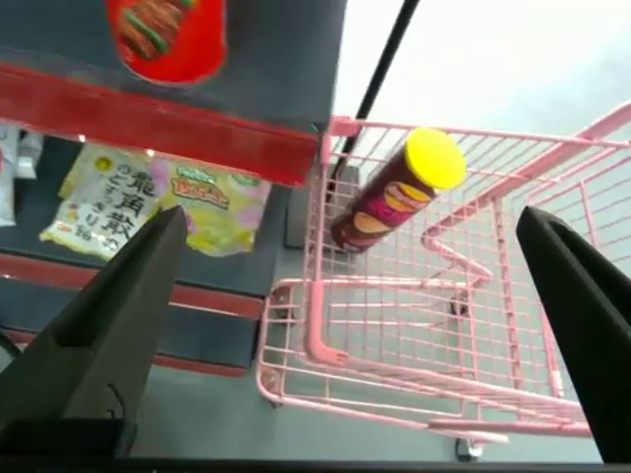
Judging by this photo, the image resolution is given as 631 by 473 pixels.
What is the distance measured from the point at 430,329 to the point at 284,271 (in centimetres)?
45.2

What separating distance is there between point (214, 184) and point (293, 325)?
2.194 ft

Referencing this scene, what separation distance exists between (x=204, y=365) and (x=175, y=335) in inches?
3.78

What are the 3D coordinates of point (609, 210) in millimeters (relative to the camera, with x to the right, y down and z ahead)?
(1077, -94, 1591)

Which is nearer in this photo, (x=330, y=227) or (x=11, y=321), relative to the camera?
(x=330, y=227)

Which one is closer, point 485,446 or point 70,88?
point 70,88

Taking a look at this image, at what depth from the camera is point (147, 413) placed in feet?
3.321

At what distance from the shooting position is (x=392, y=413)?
1119 millimetres

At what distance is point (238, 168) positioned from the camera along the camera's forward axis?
0.296 meters

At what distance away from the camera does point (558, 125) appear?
1805 millimetres

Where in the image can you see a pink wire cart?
[475, 327]

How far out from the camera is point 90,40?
0.268 m

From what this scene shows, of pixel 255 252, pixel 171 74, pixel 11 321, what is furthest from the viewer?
pixel 11 321

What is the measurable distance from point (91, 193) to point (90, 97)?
1.368ft

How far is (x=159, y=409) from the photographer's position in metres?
1.022

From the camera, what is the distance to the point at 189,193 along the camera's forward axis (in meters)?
0.568

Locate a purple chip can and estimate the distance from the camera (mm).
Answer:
(397, 191), 469 mm

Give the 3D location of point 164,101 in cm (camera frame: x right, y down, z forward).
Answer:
(-9.3, -8.3, 26.9)

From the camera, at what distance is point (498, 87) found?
71.72 inches
